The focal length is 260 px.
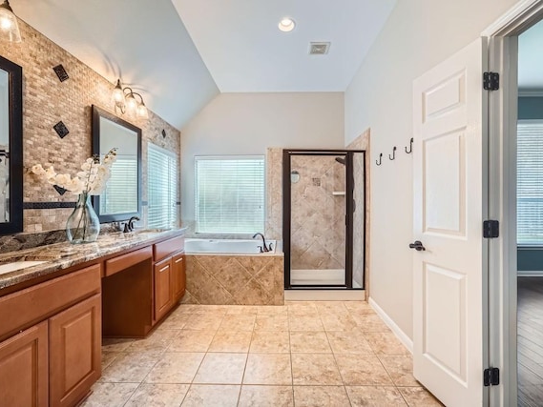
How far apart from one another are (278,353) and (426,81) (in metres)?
2.25

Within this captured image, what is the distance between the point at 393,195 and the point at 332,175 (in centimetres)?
165

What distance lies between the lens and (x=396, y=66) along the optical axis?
7.68 feet

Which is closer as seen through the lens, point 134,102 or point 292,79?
point 134,102

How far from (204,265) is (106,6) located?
2507 millimetres

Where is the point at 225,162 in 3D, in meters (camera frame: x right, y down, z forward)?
(-0.76, -0.68, 4.35)

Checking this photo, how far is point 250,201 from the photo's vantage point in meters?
4.34

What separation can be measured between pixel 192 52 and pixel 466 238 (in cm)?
317

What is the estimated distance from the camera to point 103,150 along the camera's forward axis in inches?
96.9

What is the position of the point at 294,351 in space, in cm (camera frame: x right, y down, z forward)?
(19, 121, 211)

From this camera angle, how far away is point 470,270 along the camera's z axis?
1.35 m

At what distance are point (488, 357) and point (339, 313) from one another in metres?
1.63

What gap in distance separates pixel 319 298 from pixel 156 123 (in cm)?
313

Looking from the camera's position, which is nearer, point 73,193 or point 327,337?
point 73,193

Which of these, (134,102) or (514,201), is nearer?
(514,201)

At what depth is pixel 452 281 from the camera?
147 centimetres

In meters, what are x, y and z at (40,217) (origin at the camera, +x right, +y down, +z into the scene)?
(-1.60, 0.10, 1.83)

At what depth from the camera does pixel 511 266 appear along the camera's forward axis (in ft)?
4.24

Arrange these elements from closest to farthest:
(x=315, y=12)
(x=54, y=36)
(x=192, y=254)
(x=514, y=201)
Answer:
1. (x=514, y=201)
2. (x=54, y=36)
3. (x=315, y=12)
4. (x=192, y=254)

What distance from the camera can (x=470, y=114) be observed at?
1.34 metres

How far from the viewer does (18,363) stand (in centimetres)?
113

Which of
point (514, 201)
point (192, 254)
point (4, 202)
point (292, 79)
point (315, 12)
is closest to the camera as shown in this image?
point (514, 201)

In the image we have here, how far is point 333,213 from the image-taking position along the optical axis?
4136 mm
